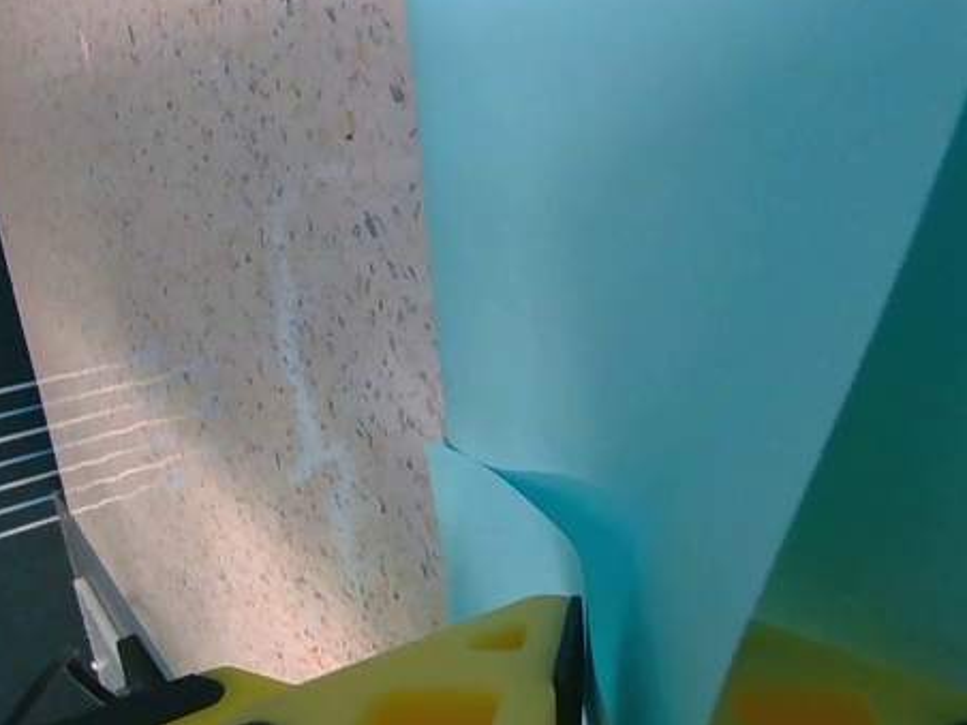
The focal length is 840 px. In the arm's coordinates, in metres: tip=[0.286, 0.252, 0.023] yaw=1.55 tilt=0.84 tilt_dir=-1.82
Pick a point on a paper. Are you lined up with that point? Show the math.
Paper: at (722, 189)
Where the gripper would land, going straight down: (694, 586)
Gap right in the picture ≈ 0.002 m
Gap up in the picture ≈ 0.048 m
Picture right, in the arm's axes = (cos(yaw), sin(yaw)) = (cos(1.55), sin(1.55)) = (0.021, 1.000)
Picture up, in the arm's axes = (-sin(yaw), cos(yaw)) = (-1.000, 0.021)
Move = gap right * picture right + gap up * picture up = 0.002 * (0.021, 1.000) + 0.048 * (-1.000, 0.021) = (-0.048, 0.003) m
Target = tip + move = (0.286, 0.252) + (-0.048, 0.003) = (0.238, 0.255) m
Length of the move = sqrt((-0.048)^2 + 0.003^2) = 0.048 m
Lined up (within 0.02 m)? 0.048 >= 0.02, so no
